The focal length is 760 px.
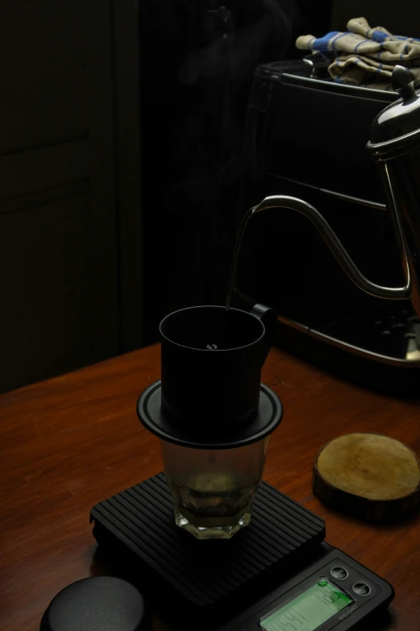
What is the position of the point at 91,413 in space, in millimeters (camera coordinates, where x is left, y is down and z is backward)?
(160, 133, -1027)

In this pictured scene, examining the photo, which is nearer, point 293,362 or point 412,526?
point 412,526

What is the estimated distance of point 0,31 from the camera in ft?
4.94

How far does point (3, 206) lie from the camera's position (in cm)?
164

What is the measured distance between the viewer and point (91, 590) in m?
0.69

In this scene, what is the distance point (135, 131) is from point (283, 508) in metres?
1.17

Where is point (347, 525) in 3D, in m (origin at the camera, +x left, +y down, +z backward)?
(-0.15, 0.23, -0.84)

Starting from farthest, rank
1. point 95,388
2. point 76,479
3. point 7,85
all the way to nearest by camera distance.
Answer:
point 7,85
point 95,388
point 76,479

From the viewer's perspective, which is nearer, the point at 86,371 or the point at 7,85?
the point at 86,371

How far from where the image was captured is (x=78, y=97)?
1.69 metres

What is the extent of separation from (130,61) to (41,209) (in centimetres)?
39

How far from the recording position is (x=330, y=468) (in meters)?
0.89

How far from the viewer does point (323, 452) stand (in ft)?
3.00

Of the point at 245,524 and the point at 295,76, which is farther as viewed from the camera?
the point at 295,76

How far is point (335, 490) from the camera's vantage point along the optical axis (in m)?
0.85

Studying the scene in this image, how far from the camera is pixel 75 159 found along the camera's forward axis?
5.66ft

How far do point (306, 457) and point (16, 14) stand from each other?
42.9 inches

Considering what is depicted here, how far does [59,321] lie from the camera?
185cm

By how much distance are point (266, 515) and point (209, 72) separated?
1243 mm

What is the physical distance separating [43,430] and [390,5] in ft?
3.28

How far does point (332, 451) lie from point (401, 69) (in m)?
0.44

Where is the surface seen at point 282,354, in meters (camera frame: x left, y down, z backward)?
(-0.11, 0.06, -1.20)

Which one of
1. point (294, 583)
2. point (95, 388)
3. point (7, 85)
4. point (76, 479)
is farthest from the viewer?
point (7, 85)
